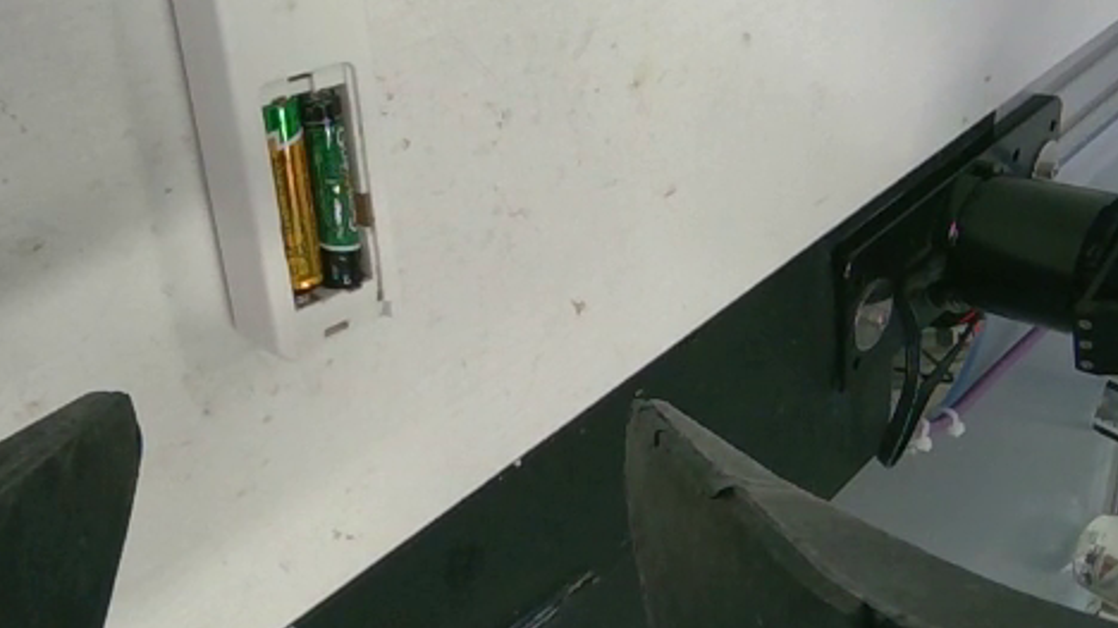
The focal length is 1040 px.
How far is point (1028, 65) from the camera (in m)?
0.49
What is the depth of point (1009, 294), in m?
0.44
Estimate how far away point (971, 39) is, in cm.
44.0
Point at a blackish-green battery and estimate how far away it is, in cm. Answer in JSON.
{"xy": [326, 122], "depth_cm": 21.9}
